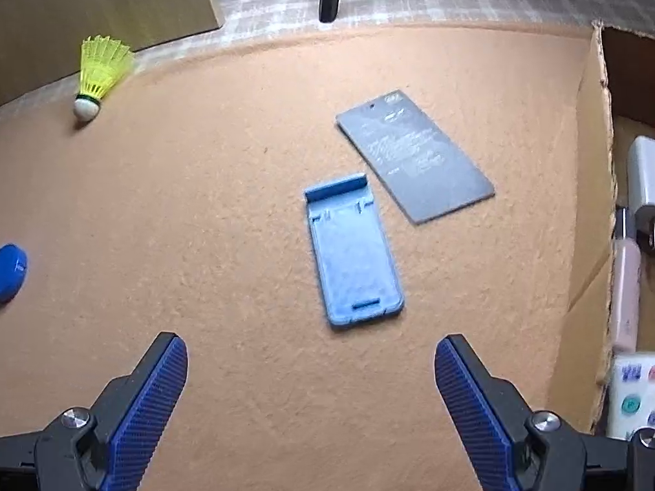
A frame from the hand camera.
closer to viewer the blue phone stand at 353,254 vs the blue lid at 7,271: blue phone stand
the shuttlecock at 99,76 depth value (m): 0.32
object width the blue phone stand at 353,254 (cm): 4
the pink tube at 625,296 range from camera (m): 0.13
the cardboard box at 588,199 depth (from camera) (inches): 6
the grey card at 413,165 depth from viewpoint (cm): 22
